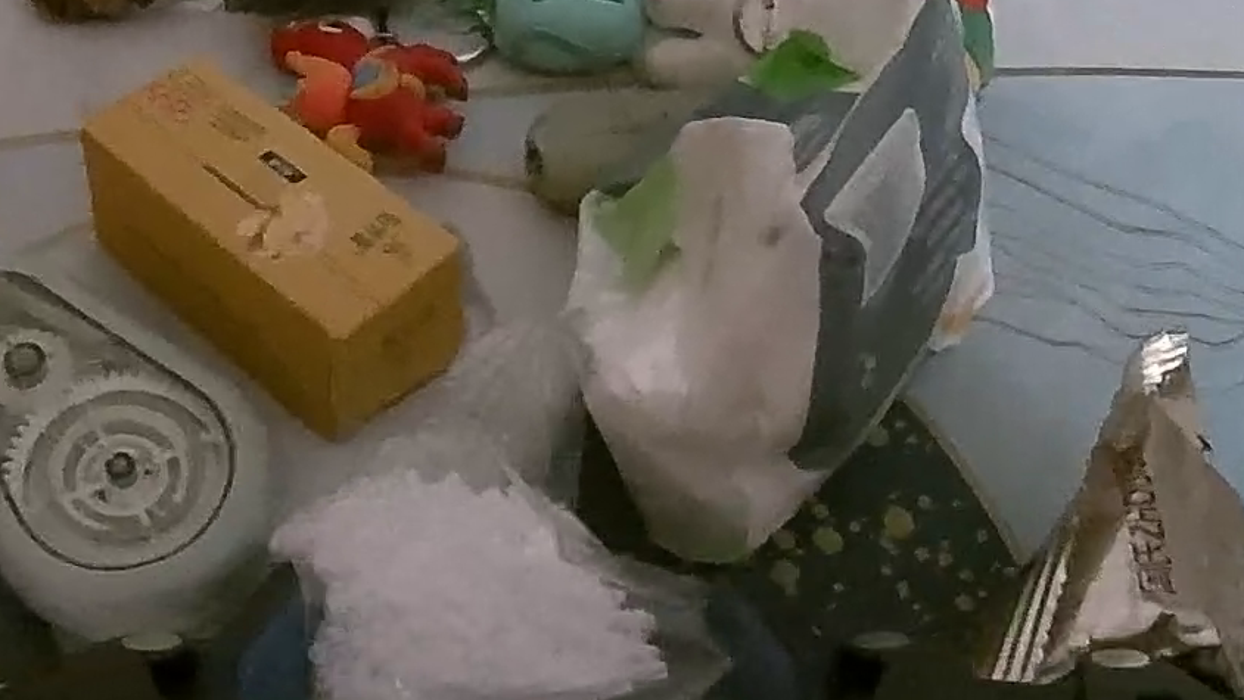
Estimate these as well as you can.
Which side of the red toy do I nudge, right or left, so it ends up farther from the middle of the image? right
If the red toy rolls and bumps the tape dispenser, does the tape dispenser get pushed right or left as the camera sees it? left
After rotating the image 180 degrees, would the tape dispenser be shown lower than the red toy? no
